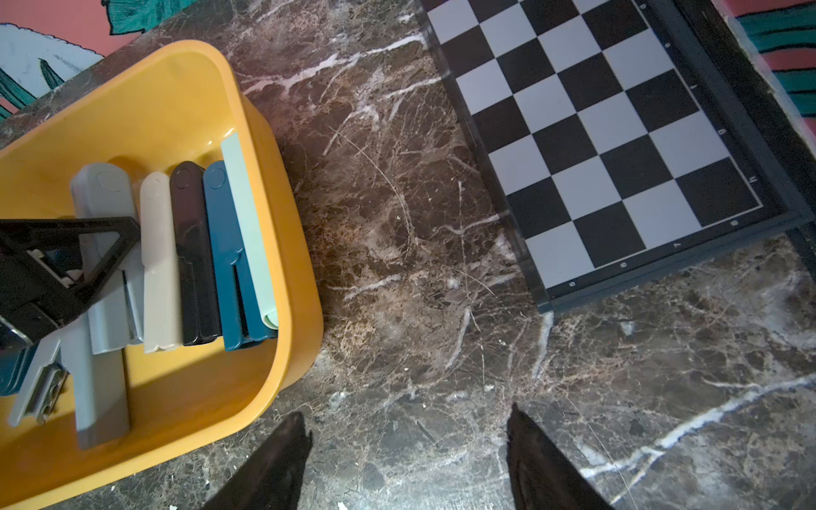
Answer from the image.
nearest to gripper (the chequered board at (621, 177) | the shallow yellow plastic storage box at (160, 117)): the chequered board
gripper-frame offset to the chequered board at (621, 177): right by 4.8 inches; up by 2.2 inches; forward by 4.0 inches
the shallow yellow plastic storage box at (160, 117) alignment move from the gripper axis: left by 8.0 inches; up by 3.2 inches
